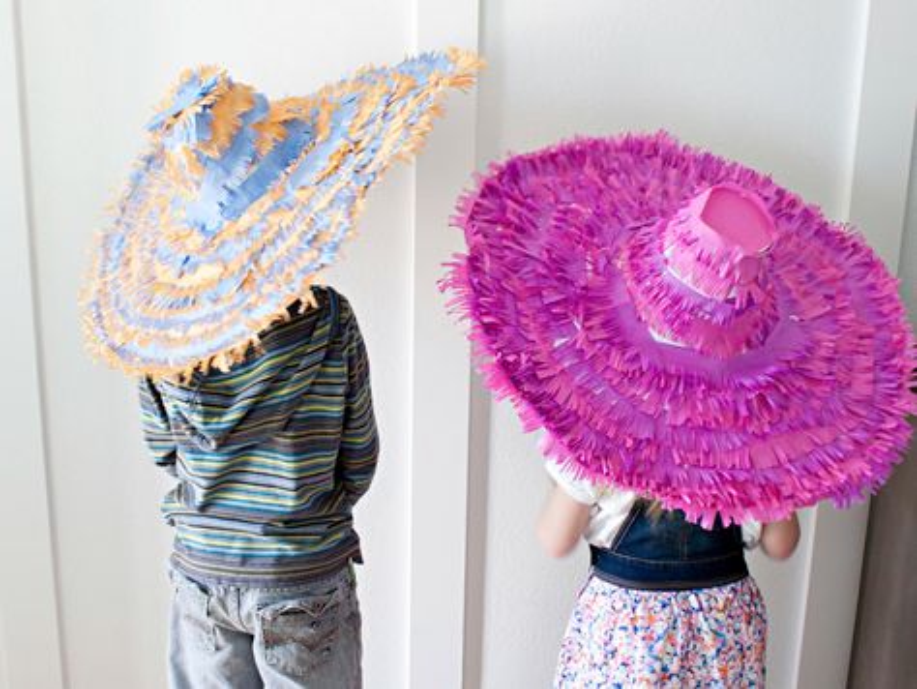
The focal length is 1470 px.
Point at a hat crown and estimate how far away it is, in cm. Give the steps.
Location: (707, 273)
Endpoints: (691, 349), (726, 182)
Span in pixels = √((726 - 691)² + (349 - 182)²) = 171 px
Real span ≈ 21.9 cm
Depth = focal length × real span / span in pixels = 1470 × 21.9 / 171 = 188.3 cm
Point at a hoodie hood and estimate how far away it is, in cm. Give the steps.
Location: (256, 382)
Endpoints: (184, 438), (339, 308)
Span in pixels = √((339 - 184)² + (438 - 308)²) = 202 px
Real span ≈ 27.9 cm
Depth = focal length × real span / span in pixels = 1470 × 27.9 / 202 = 203.0 cm
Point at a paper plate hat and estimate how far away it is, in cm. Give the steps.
Location: (246, 206)
Endpoints: (91, 345), (459, 51)
Span in pixels = √((459 - 91)² + (345 - 51)²) = 471 px
Real span ≈ 63.0 cm
Depth = focal length × real span / span in pixels = 1470 × 63.0 / 471 = 196.6 cm
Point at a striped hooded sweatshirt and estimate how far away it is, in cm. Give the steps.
Location: (267, 451)
Endpoints: (217, 583), (333, 293)
Span in pixels = √((333 - 217)² + (583 - 293)²) = 312 px
Real span ≈ 44.1 cm
Depth = focal length × real span / span in pixels = 1470 × 44.1 / 312 = 207.8 cm
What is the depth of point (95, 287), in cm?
212.4
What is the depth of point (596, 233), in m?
2.03
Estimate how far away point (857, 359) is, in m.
2.05
